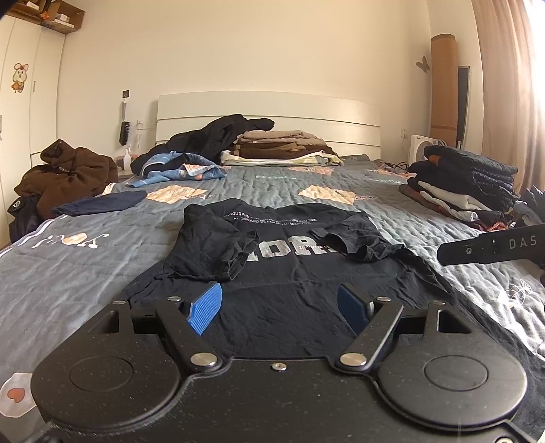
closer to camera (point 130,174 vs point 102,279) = point 102,279
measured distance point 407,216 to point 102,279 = 2.4 feet
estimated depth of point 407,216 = 2.2 feet
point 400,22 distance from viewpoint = 5.2 feet
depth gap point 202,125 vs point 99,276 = 4.5 feet
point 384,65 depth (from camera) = 5.7 feet
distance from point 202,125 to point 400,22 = 6.7 feet
